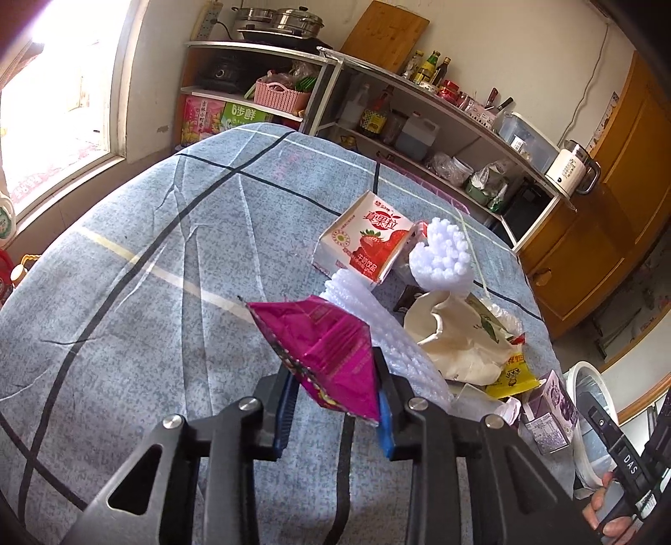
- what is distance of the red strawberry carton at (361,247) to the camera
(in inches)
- 7.1 inches
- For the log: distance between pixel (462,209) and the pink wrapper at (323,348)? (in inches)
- 48.5 inches
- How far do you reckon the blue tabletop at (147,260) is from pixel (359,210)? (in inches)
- 6.3 inches
